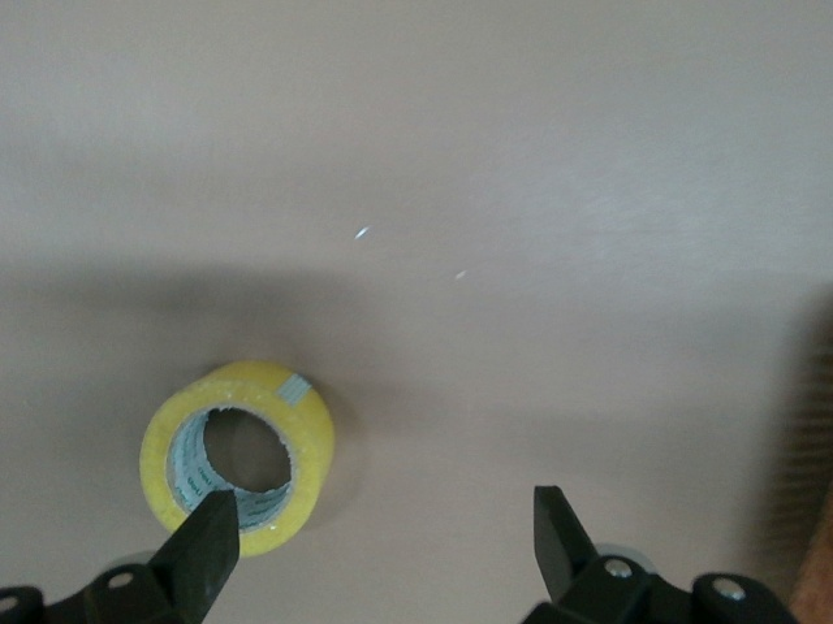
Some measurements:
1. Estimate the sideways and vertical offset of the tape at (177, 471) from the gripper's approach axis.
Left by 135 millimeters, then down by 52 millimeters.
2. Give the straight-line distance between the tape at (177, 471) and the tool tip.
198 millimeters.
